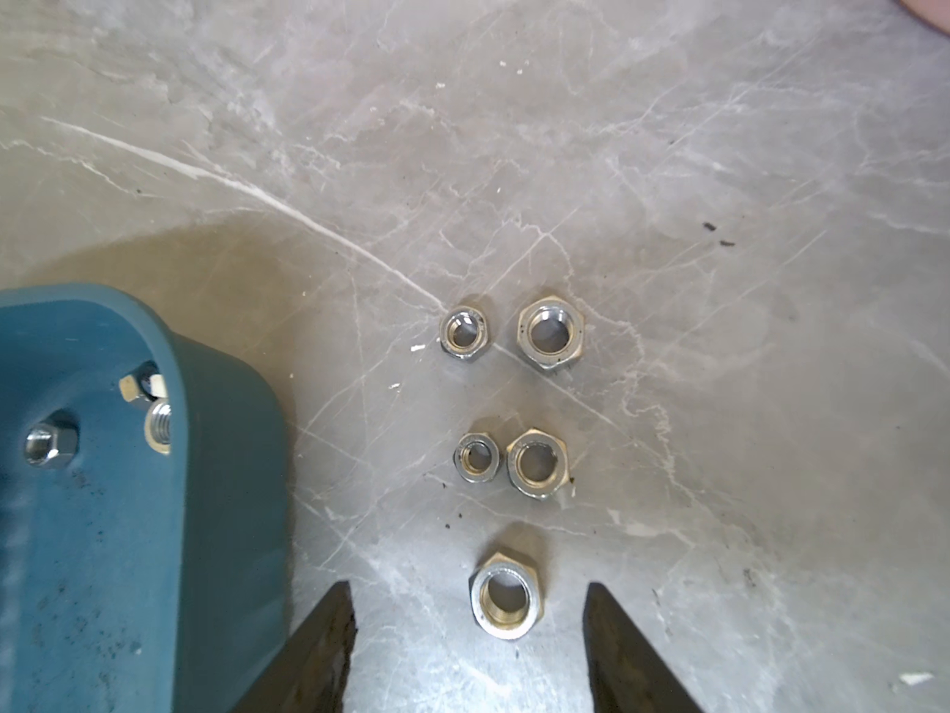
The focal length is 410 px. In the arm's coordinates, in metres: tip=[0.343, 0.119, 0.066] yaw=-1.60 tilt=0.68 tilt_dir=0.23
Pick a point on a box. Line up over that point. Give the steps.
Box: at (21, 571)
Spot straight below the gripper: (492, 554)
Offset right in the image ≈ -0.214 m
Offset up in the image ≈ -0.017 m
Image right, in the arm's axes = (cos(yaw), sin(yaw)) = (cos(-1.60), sin(-1.60)) = (-0.029, -1.000)
Image up, in the arm's axes = (-sin(yaw), cos(yaw)) = (1.000, -0.029)
Move = offset right · image right + offset up · image up = -0.214 · (-0.029, -1.000) + (-0.017) · (1.000, -0.029) = (-0.011, 0.214) m
New position = tip + move = (0.343, 0.119) + (-0.011, 0.214) = (0.332, 0.333) m
Length of the move = √((-0.011)² + 0.214²) = 0.214 m
Lined up to begin with (within 0.02 m)? 0.214 ≥ 0.02, so no
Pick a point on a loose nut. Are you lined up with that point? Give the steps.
Loose nut: at (506, 594)
Spot straight below the gripper: (492, 554)
Offset right in the image ≈ 0.004 m
Offset up in the image ≈ -0.014 m
Image right, in the arm's axes = (cos(yaw), sin(yaw)) = (cos(-1.60), sin(-1.60)) = (-0.029, -1.000)
Image up, in the arm's axes = (-sin(yaw), cos(yaw)) = (1.000, -0.029)
Move = offset right · image right + offset up · image up = 0.004 · (-0.029, -1.000) + (-0.014) · (1.000, -0.029) = (-0.014, -0.004) m
New position = tip + move = (0.343, 0.119) + (-0.014, -0.004) = (0.329, 0.115) m
Length of the move = √((-0.014)² + (-0.004)²) = 0.015 m
Lined up (within 0.02 m)? 0.015 < 0.02, so yes
